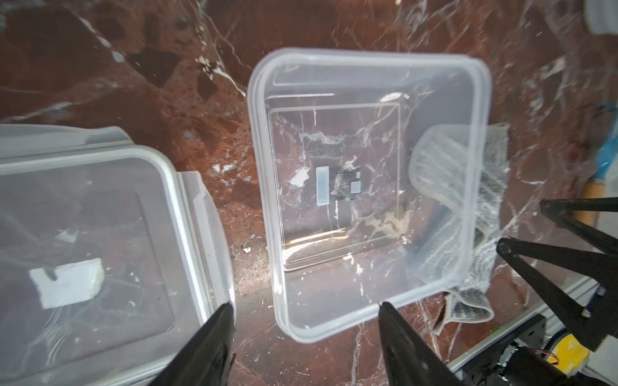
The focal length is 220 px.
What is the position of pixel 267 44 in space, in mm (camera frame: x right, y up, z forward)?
(-31, 109, 170)

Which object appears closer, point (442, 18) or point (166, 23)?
point (166, 23)

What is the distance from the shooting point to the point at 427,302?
29.7cm

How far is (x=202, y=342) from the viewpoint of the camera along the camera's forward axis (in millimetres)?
72

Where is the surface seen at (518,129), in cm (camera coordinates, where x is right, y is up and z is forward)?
(28.4, 8.0, 29.0)

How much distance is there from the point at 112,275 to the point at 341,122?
0.221 meters

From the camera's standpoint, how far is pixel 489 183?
240 millimetres

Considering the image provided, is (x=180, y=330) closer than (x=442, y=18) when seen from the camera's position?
Yes

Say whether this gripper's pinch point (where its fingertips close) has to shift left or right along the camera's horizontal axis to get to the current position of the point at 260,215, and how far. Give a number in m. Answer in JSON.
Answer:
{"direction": "left", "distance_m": 0.042}

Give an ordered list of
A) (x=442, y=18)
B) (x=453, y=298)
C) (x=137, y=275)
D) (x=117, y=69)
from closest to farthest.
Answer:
(x=117, y=69), (x=137, y=275), (x=442, y=18), (x=453, y=298)

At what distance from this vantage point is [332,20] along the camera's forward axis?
0.601ft

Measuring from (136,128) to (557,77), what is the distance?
49.7cm

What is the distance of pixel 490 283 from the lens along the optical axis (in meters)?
0.340

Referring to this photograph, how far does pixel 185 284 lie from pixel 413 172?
242mm

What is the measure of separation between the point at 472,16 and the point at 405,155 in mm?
154

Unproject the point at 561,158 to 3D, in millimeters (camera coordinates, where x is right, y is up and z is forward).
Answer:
(398, 49, 338)

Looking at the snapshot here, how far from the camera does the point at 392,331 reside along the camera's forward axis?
0.079m

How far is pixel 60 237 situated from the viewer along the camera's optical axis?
15.0 cm

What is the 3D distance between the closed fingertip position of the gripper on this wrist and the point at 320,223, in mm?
124

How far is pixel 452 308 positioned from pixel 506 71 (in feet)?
0.975

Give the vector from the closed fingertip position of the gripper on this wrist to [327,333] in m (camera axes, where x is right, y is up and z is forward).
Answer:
(0.016, -0.051, 0.071)

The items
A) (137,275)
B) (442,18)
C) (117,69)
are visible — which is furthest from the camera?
(442,18)

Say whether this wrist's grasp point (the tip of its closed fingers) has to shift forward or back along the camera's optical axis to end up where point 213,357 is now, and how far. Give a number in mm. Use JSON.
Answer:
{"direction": "back", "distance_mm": 19}

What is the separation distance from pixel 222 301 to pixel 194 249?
0.179ft

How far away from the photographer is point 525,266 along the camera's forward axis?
0.614ft

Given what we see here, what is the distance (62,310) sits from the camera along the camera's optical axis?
0.159 metres

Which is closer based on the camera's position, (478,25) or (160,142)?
(160,142)
